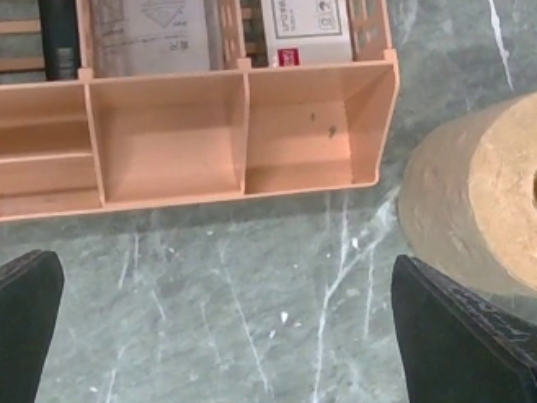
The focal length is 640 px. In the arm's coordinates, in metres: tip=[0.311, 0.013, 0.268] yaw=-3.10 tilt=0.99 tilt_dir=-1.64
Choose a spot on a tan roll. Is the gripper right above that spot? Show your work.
Tan roll: pixel (531, 196)
Where the gripper would land: (186, 269)
Error right in the picture ≈ 0.170 m
Error up in the picture ≈ 0.039 m
Picture right, in the arm's axes = (cos(yaw), sin(yaw)) = (cos(-3.10), sin(-3.10)) = (-0.999, -0.042)
Picture up, in the arm's axes = (-sin(yaw), cos(yaw)) = (0.042, -0.999)
Move = error right × picture right + error up × picture up = 0.170 × (-0.999, -0.042) + 0.039 × (0.042, -0.999) = (-0.168, -0.046) m
Goal = tip + move = (0.311, 0.013) + (-0.168, -0.046) = (0.143, -0.033) m
Length of the move = √((-0.168)² + (-0.046)²) = 0.174 m
Lined up (within 0.02 m)? 0.174 ≥ 0.02, so no
